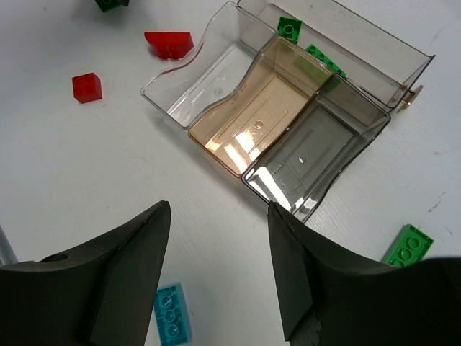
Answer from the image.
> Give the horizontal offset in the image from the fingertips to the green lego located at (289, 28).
Looks like 8.3 cm right.
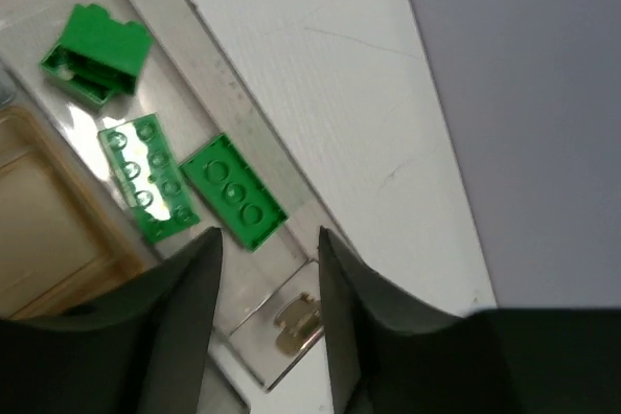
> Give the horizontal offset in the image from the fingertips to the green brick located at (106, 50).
Looks like 6.6 cm left.
